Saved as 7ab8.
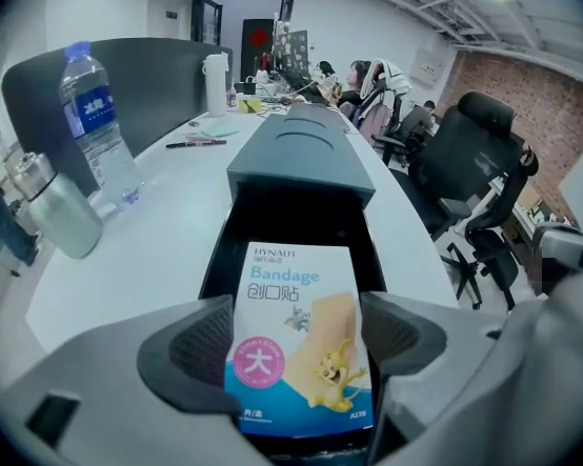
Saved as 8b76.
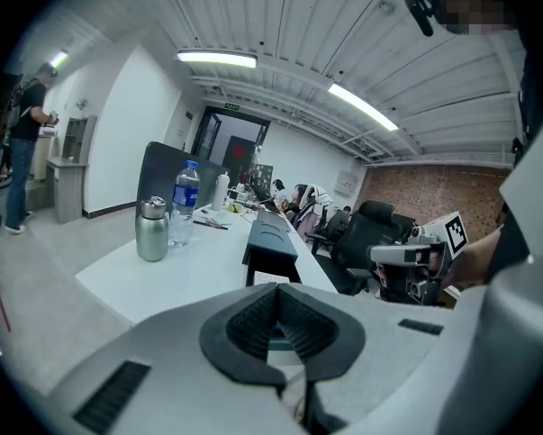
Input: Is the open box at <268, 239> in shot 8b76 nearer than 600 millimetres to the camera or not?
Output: Yep.
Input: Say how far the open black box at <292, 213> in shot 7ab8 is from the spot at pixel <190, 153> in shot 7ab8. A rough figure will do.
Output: 271 millimetres.
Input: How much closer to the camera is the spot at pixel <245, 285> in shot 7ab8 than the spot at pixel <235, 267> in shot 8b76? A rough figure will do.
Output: 248 millimetres.
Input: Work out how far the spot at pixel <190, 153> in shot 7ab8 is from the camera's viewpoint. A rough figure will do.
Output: 274 millimetres.
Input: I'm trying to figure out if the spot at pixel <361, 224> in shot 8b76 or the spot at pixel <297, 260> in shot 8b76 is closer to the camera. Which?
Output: The spot at pixel <297, 260> in shot 8b76.
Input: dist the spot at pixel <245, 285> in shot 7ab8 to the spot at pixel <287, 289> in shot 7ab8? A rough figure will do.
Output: 27 millimetres.
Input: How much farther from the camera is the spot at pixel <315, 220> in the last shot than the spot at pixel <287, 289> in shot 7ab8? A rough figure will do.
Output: 1610 millimetres.
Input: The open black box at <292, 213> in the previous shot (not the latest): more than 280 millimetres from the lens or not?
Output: Nope.
